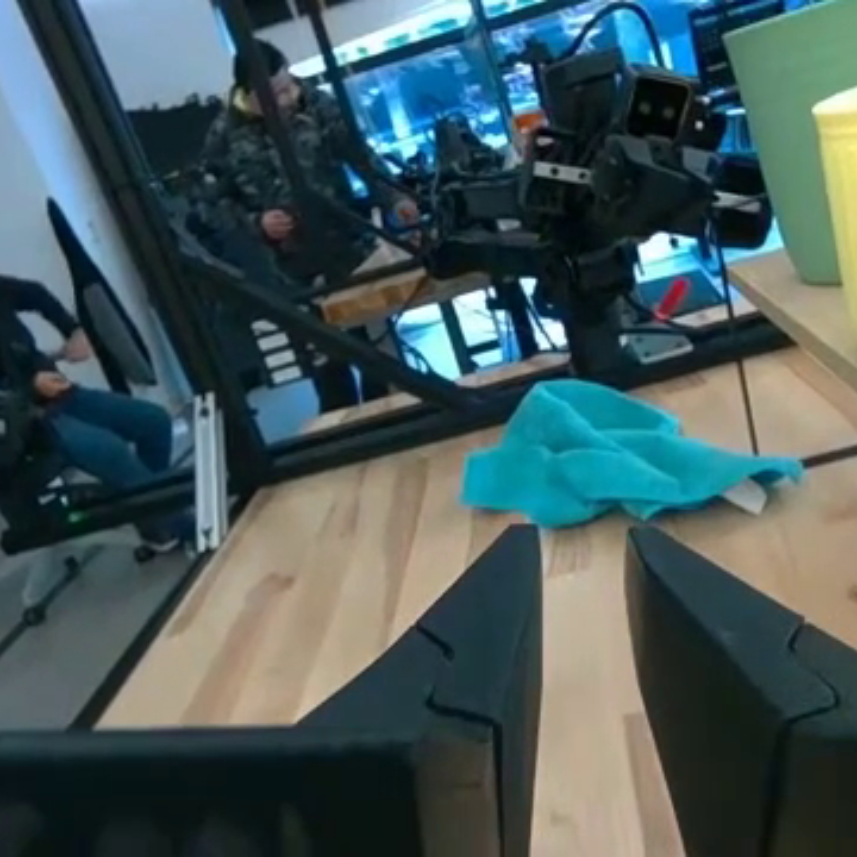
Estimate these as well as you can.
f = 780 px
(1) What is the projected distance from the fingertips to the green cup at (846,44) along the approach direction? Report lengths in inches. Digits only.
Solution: 10.2
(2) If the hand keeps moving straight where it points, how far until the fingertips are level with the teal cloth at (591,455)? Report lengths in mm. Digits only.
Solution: 393
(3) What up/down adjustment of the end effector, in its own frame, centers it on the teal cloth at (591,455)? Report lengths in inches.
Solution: 5.8 down
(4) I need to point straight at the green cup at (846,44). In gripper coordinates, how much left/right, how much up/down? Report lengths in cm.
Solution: 12.1 to the right, 9.2 up
